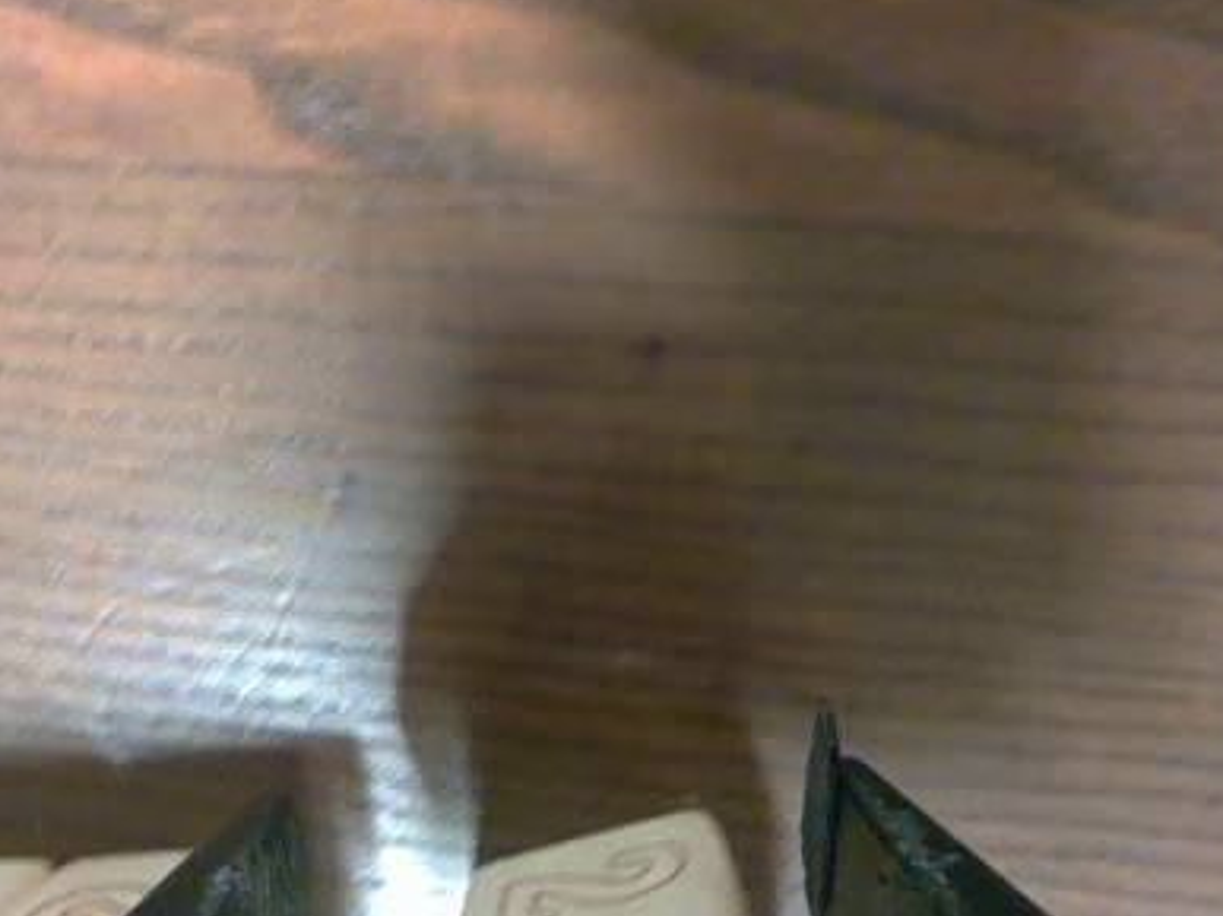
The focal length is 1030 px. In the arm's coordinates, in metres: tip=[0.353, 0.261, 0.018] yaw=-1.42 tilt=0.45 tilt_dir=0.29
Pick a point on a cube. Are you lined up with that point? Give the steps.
Cube: pixel (64, 914)
Where the gripper would land: (551, 794)
Gap right in the picture ≈ -0.051 m
Gap up in the picture ≈ -0.011 m
Picture right, in the arm's axes = (cos(yaw), sin(yaw)) = (cos(-1.42), sin(-1.42)) = (0.150, -0.989)
Picture up, in the arm's axes = (-sin(yaw), cos(yaw)) = (0.989, 0.150)
Move = gap right * picture right + gap up * picture up = -0.051 * (0.150, -0.989) + (-0.011) * (0.989, 0.150) = (-0.019, 0.049) m
Goal = tip + move = (0.353, 0.261) + (-0.019, 0.049) = (0.334, 0.310) m
Distance to move = sqrt((-0.019)^2 + 0.049^2) = 0.053 m
Lined up (within 0.02 m)? 0.053 >= 0.02, so no
